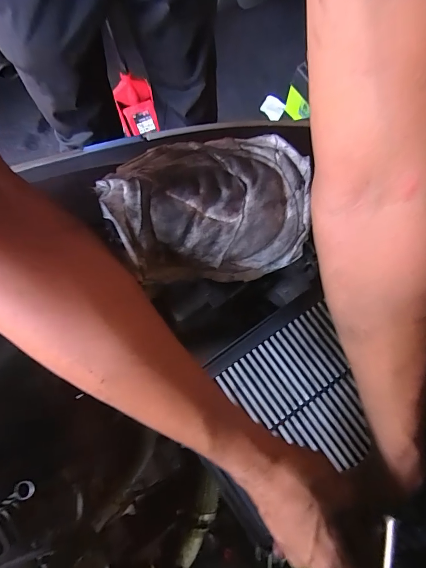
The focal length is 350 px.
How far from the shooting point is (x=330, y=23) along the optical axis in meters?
0.179

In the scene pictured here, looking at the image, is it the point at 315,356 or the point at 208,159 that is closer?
the point at 208,159

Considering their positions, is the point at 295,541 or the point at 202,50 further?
the point at 202,50

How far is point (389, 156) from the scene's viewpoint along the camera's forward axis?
20.5 cm

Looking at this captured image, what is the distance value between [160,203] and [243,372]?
0.228 metres

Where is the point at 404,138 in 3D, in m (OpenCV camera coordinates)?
(0.107, -0.081, 0.198)

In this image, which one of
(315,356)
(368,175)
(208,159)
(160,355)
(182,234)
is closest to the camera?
(368,175)

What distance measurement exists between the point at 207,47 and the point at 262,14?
1176 millimetres

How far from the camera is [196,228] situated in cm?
27.0

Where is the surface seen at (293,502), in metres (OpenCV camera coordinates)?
(0.058, 0.159, 0.259)

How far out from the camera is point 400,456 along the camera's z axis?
30.1cm

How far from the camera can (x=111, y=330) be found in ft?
0.740

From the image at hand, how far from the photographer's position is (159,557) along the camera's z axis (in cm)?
65.1

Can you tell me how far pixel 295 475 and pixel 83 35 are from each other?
67.6 centimetres

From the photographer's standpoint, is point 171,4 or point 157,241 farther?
point 171,4

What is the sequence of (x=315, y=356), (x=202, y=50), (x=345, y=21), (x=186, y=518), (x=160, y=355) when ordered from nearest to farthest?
1. (x=345, y=21)
2. (x=160, y=355)
3. (x=315, y=356)
4. (x=186, y=518)
5. (x=202, y=50)

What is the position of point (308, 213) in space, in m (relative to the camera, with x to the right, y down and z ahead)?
(0.076, -0.056, 0.283)

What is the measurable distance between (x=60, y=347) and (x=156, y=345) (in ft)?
0.202

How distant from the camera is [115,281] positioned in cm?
24.5

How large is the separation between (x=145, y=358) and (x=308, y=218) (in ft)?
0.542

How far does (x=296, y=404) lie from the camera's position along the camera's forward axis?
395 millimetres

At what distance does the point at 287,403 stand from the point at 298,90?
1.571 metres

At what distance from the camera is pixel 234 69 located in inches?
68.36
